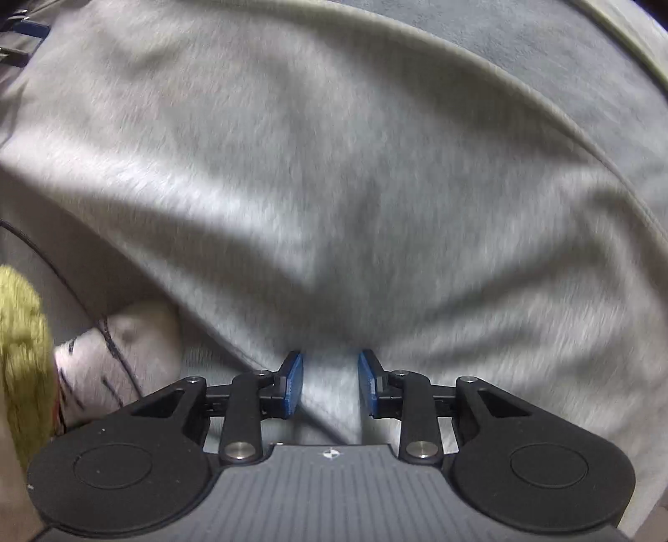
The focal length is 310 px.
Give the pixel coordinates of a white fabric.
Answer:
(104,358)

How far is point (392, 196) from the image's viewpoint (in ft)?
0.59

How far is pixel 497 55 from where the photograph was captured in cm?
17.9

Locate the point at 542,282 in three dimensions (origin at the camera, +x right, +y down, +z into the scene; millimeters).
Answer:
(147, -3, 184)

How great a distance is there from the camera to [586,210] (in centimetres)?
17.5

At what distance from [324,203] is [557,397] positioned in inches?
8.86

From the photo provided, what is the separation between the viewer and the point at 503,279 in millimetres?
184

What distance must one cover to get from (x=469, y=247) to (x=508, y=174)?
64 millimetres

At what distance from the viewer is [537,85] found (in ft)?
0.59

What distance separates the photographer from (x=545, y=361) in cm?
18.4

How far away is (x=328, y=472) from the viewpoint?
0.179 feet

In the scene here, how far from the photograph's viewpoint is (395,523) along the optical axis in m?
0.04

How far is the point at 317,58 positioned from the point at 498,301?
7.83 inches

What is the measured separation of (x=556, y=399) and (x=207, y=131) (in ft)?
1.05

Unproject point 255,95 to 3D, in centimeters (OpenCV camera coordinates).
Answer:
(-5.0, -12.5, 17.1)
